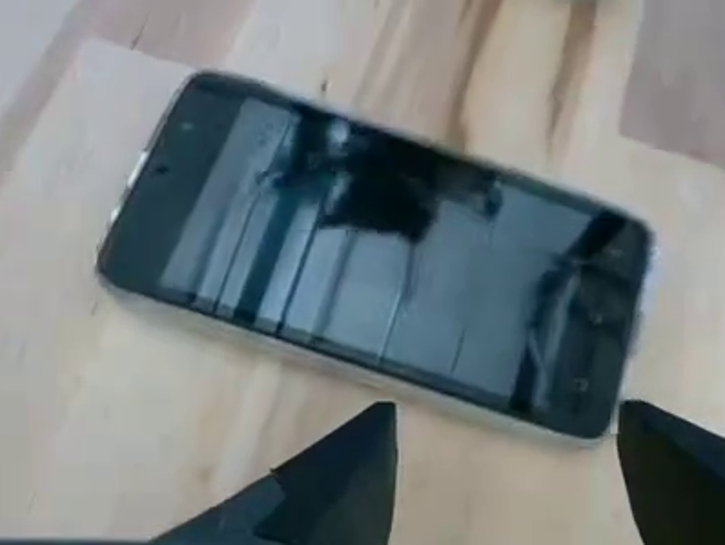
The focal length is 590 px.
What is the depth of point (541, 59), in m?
0.220
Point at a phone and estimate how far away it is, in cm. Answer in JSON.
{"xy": [308, 226], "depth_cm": 17.7}
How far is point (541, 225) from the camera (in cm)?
19.0
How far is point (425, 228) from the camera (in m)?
0.183
